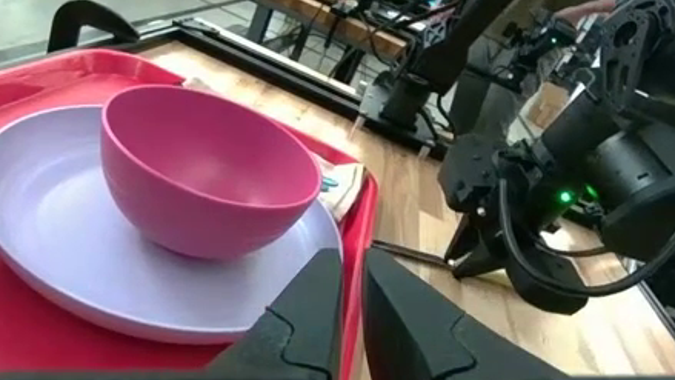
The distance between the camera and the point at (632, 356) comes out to 0.508 metres.
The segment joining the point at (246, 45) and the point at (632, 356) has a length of 0.673 metres.
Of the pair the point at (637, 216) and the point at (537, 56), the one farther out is the point at (537, 56).
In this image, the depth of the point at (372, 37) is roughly 1.696 metres.
